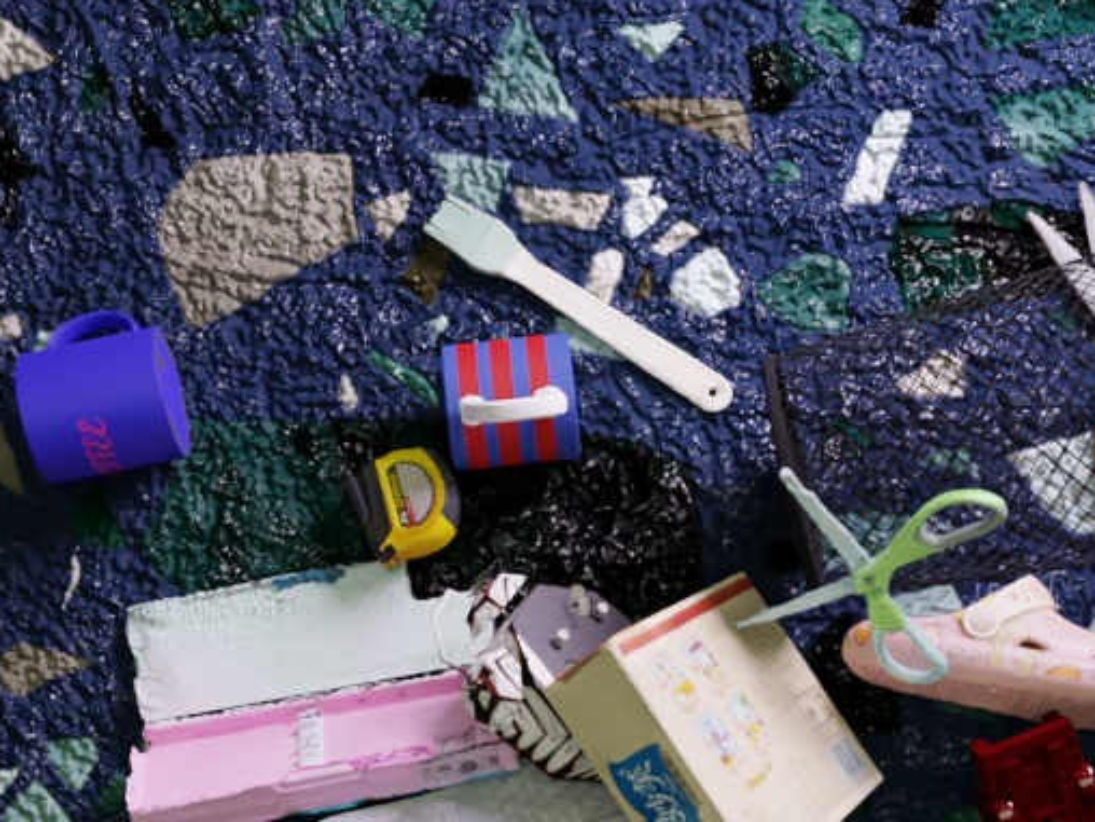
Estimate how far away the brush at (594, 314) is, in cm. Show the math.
Edges: (437, 209), (722, 409)
Real size parallel to the image plane ≈ 21.5 cm
Size in pixels = sqrt((722 - 437)^2 + (409 - 209)^2) = 348 px
Focal length ≈ 1980 px
Distance = focal length * real size / size in pixels = 1980 * 21.5 / 348 = 122.3 cm
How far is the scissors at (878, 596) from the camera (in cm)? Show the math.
Edges: (782, 470), (979, 536)
Real size parallel to the image plane ≈ 11.4 cm
Size in pixels = sqrt((979 - 782)^2 + (536 - 470)^2) = 208 px
Distance = focal length * real size / size in pixels = 1980 * 11.4 / 208 = 108.5 cm
